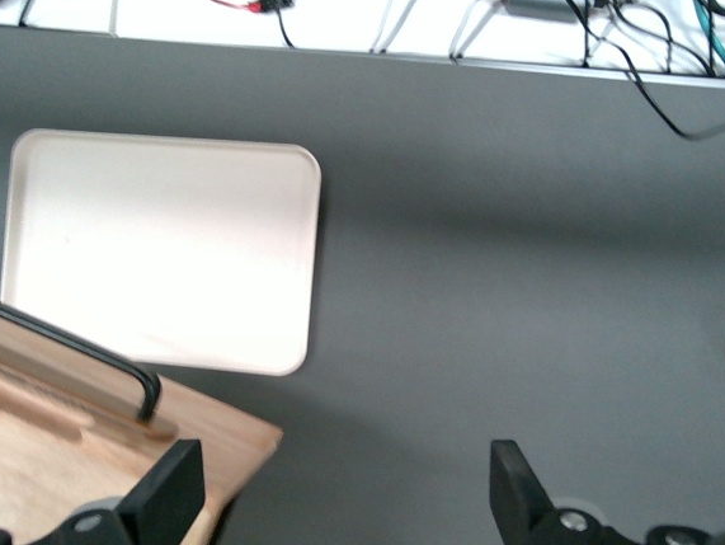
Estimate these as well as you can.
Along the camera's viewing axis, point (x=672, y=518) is 0.550 m out.
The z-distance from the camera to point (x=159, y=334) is 0.597 m.
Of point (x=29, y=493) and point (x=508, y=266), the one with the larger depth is point (x=508, y=266).
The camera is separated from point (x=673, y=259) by 0.559 m.
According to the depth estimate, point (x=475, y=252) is 0.575 m from the camera.
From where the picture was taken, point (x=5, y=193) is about 0.617 m away.
